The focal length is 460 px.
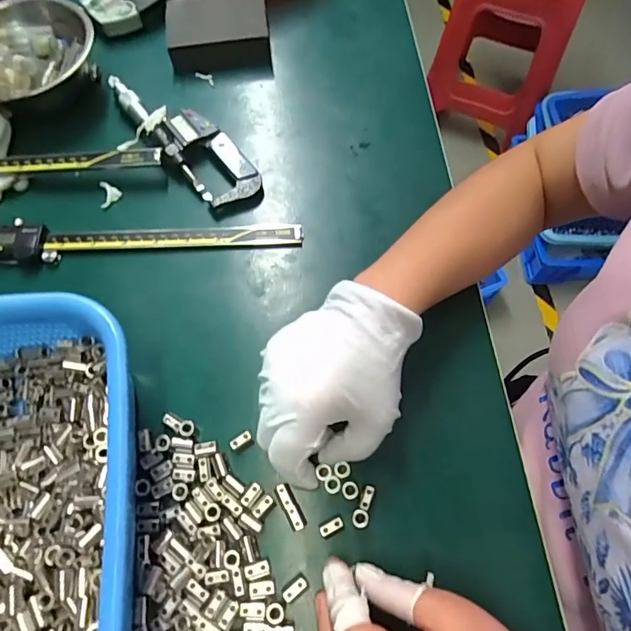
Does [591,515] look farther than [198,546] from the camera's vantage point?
No

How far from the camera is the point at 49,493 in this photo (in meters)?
0.282

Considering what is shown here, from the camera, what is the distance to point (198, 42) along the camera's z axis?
442 millimetres

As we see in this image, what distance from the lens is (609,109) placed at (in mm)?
287

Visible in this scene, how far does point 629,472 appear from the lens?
0.203 meters

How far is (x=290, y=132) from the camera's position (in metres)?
0.424

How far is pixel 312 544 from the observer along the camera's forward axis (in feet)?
0.949

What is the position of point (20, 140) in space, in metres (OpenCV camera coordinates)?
(-0.276, -0.164, 0.434)

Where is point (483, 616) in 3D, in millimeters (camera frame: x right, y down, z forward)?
(84, 151, 232)

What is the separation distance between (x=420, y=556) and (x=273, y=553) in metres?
0.091

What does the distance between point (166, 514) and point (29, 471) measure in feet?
0.302

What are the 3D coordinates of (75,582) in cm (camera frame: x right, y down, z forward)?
(-13.2, 14.7, 25.5)

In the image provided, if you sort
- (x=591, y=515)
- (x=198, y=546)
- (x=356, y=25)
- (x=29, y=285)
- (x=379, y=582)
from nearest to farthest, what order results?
(x=591, y=515), (x=379, y=582), (x=198, y=546), (x=29, y=285), (x=356, y=25)

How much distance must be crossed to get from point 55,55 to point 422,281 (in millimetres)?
407

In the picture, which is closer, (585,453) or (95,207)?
(585,453)

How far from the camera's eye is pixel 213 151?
398 mm

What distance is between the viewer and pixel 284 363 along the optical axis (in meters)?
0.276

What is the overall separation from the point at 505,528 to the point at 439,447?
0.200 ft

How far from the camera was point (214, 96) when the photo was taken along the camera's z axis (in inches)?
17.49

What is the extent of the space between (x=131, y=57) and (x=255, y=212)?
237mm

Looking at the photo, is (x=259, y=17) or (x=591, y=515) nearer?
(x=591, y=515)

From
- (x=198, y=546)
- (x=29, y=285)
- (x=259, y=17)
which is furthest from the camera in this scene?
(x=259, y=17)

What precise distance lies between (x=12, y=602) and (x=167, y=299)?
8.05 inches
